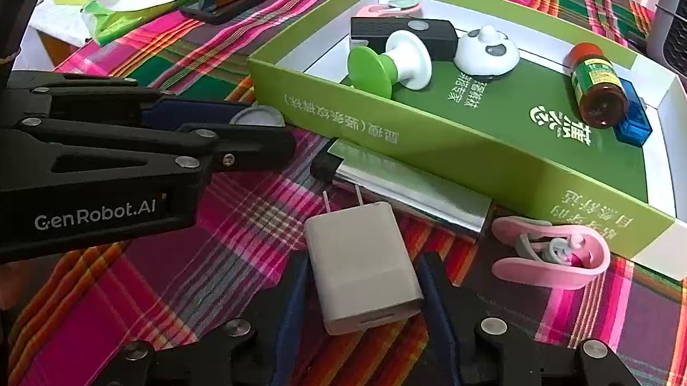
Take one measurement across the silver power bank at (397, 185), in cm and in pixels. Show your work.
Physical size ≈ 7.5 cm
Opposite edges: (317, 155), (486, 220)
Size in pixels = √((486 − 317)² + (220 − 155)²) = 181 px
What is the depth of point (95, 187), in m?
0.061
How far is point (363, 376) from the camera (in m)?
0.102
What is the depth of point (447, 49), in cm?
19.6
